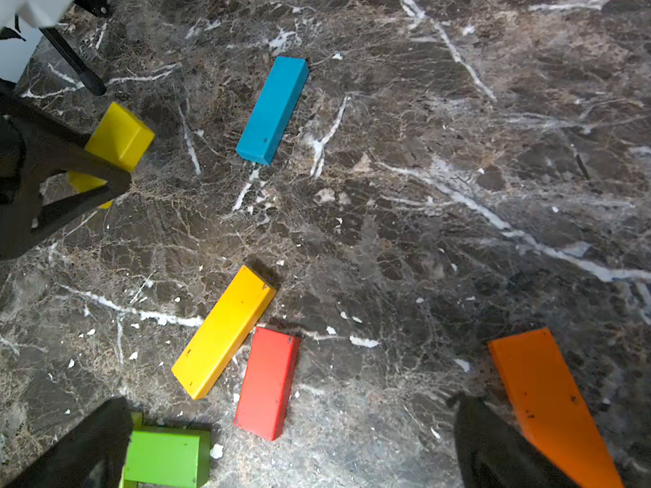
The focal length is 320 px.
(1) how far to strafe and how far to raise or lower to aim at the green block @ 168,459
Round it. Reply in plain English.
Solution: Move the gripper 8 cm left and 14 cm down.
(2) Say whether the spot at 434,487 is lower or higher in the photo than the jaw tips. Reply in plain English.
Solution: In the photo, the spot at 434,487 appears lower than the jaw tips.
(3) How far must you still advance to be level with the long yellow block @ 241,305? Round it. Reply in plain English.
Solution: 12 cm or so.
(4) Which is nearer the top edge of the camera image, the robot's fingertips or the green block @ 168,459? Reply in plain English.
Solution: The robot's fingertips are closer to the top edge than the green block @ 168,459.
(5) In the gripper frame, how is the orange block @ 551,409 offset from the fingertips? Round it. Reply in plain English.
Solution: The TCP reaches the orange block @ 551,409 after a tool-frame translation of 13 cm right, 6 cm down and 5 cm forward.
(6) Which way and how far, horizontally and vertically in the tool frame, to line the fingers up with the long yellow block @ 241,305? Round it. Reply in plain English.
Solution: The in-plane displacement from the gripper axis to the long yellow block @ 241,305 amounts to 3 cm left and 6 cm down.
